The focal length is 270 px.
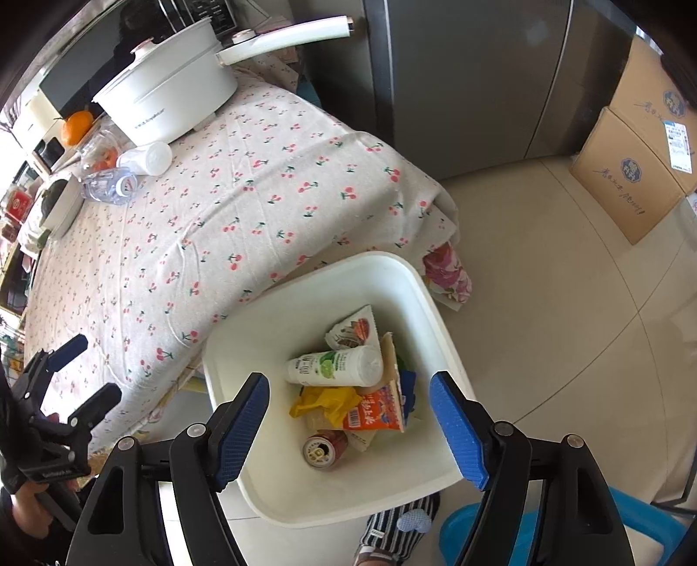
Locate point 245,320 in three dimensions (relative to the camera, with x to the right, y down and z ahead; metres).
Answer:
(-0.104, 0.014, 0.252)

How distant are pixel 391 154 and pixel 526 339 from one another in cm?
42.9

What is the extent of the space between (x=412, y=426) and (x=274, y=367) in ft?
0.743

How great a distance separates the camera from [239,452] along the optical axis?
0.075 meters

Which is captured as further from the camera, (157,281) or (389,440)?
(389,440)

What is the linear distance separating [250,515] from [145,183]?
631mm

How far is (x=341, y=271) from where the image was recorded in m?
0.246

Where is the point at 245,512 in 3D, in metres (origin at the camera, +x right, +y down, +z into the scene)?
(-0.215, 0.423, 0.398)

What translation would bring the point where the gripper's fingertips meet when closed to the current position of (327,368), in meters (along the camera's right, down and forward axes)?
(-0.030, 0.043, 0.204)

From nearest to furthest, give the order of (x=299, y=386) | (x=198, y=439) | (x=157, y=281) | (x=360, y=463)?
(x=198, y=439) < (x=157, y=281) < (x=360, y=463) < (x=299, y=386)

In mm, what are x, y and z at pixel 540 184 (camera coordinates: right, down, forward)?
(521, -332, 542)

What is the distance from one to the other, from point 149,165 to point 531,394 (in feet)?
2.415

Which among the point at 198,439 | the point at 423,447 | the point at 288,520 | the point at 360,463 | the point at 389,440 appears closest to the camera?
the point at 198,439

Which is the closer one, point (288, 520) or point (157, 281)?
point (288, 520)

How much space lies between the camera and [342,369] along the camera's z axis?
31.9 centimetres

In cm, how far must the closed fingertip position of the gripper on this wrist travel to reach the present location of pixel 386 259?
14.1

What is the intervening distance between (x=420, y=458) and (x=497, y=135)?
610 millimetres

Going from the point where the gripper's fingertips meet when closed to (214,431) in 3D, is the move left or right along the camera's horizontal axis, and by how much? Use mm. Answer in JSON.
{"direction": "left", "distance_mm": 44}

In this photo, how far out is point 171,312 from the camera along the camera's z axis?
0.198 m

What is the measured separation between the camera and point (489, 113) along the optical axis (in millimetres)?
367

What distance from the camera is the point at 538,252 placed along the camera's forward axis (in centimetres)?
48.8

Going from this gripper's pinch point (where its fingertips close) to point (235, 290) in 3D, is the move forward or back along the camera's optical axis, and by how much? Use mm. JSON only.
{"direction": "forward", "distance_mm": 67}

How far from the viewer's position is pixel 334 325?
1.206 ft

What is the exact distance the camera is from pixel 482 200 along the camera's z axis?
0.540 m

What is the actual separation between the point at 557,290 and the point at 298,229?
55.7 cm

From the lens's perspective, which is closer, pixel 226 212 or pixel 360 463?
pixel 226 212

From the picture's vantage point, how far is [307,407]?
34.7cm
